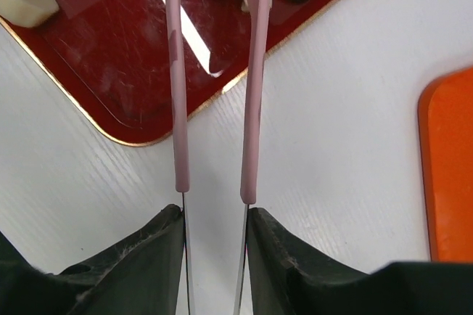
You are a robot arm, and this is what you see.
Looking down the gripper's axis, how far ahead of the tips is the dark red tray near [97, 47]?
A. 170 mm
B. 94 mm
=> B
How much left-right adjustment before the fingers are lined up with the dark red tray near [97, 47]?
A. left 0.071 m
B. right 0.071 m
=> A
